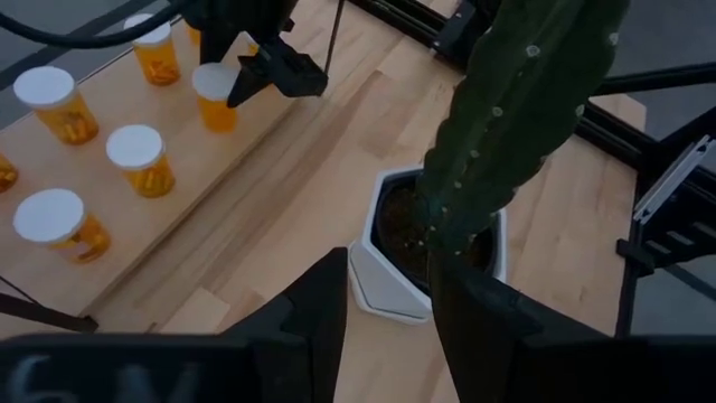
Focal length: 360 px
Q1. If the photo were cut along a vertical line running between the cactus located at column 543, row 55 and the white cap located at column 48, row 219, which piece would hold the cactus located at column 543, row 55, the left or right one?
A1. right

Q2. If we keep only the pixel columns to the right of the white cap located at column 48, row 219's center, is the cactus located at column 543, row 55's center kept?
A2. yes

